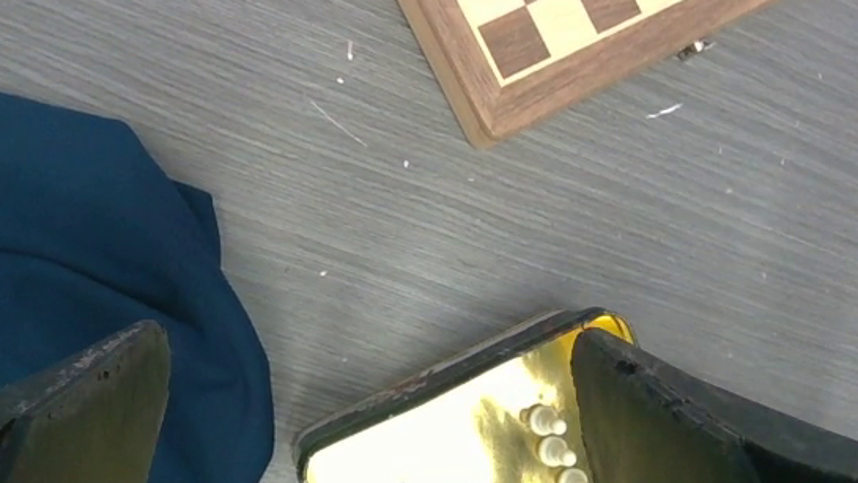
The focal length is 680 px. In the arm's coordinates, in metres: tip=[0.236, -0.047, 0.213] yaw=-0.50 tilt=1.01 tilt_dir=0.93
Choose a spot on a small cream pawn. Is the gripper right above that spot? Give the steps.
Small cream pawn: pixel (553, 447)
Where the gripper would land: (285, 340)
Offset right in the image ≈ 0.132 m
Offset up in the image ≈ -0.052 m
Image right, in the arm's axes = (cos(yaw), sin(yaw)) = (cos(-0.50), sin(-0.50)) = (0.878, -0.479)
Image up, in the arm's axes = (-sin(yaw), cos(yaw)) = (0.479, 0.878)
Move = offset right * image right + offset up * image up = 0.132 * (0.878, -0.479) + (-0.052) * (0.479, 0.878) = (0.091, -0.109) m
Goal = tip + move = (0.236, -0.047) + (0.091, -0.109) = (0.327, -0.156) m
Length of the move = sqrt(0.091^2 + (-0.109)^2) = 0.142 m
Lined up (within 0.02 m)? 0.142 >= 0.02, so no
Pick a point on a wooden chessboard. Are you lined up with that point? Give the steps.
Wooden chessboard: pixel (548, 2)
Where the gripper would land: (285, 340)
Offset right in the image ≈ 0.130 m
Offset up in the image ≈ 0.177 m
Image right, in the arm's axes = (cos(yaw), sin(yaw)) = (cos(-0.50), sin(-0.50)) = (0.878, -0.479)
Image up, in the arm's axes = (-sin(yaw), cos(yaw)) = (0.479, 0.878)
Move = offset right * image right + offset up * image up = 0.130 * (0.878, -0.479) + 0.177 * (0.479, 0.878) = (0.199, 0.093) m
Goal = tip + move = (0.236, -0.047) + (0.199, 0.093) = (0.435, 0.046) m
Length of the move = sqrt(0.199^2 + 0.093^2) = 0.220 m
Lined up (within 0.02 m)? 0.220 >= 0.02, so no
